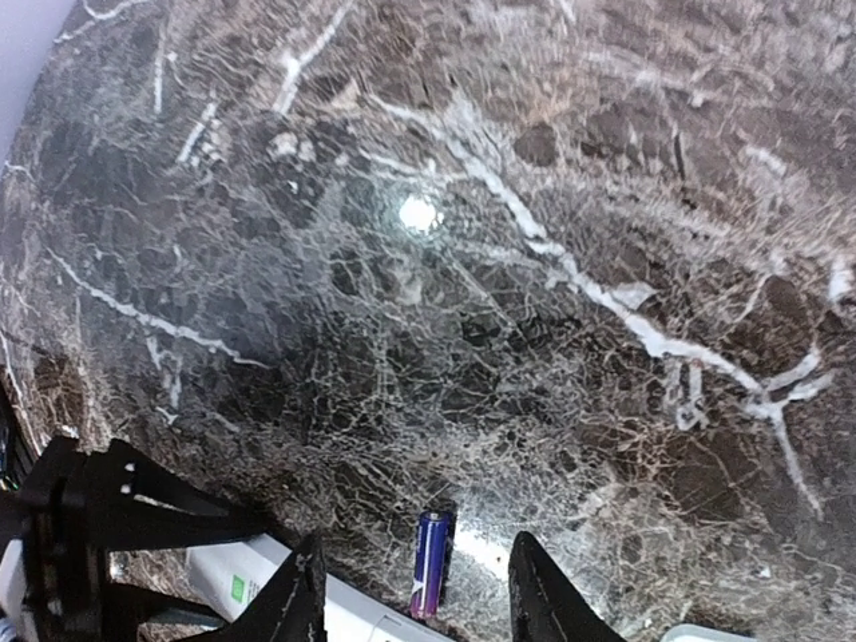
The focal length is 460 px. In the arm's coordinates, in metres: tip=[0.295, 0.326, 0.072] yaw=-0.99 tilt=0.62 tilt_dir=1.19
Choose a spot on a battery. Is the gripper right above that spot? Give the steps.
Battery: at (435, 524)
Where the gripper would land: (485, 481)
Error right in the picture ≈ -0.016 m
Error up in the picture ≈ -0.017 m
Picture right, in the arm's axes = (cos(yaw), sin(yaw)) = (cos(-0.99), sin(-0.99)) = (0.549, -0.836)
Picture up, in the arm's axes = (-sin(yaw), cos(yaw)) = (0.836, 0.549)
Move = error right * picture right + error up * picture up = -0.016 * (0.549, -0.836) + (-0.017) * (0.836, 0.549) = (-0.023, 0.004) m
New position = tip + move = (0.295, 0.326) + (-0.023, 0.004) = (0.272, 0.330) m
Distance to move = sqrt((-0.023)^2 + 0.004^2) = 0.023 m
Lined up (within 0.02 m)? 0.023 >= 0.02, so no
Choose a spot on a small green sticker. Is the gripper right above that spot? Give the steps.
Small green sticker: at (236, 581)
Where the gripper would land: (485, 481)
Error right in the picture ≈ -0.107 m
Error up in the picture ≈ -0.060 m
Picture right, in the arm's axes = (cos(yaw), sin(yaw)) = (cos(-0.99), sin(-0.99)) = (0.549, -0.836)
Picture up, in the arm's axes = (-sin(yaw), cos(yaw)) = (0.836, 0.549)
Move = error right * picture right + error up * picture up = -0.107 * (0.549, -0.836) + (-0.060) * (0.836, 0.549) = (-0.109, 0.057) m
New position = tip + move = (0.295, 0.326) + (-0.109, 0.057) = (0.186, 0.383) m
Distance to move = sqrt((-0.109)^2 + 0.057^2) = 0.123 m
Lined up (within 0.02 m)? 0.123 >= 0.02, so no
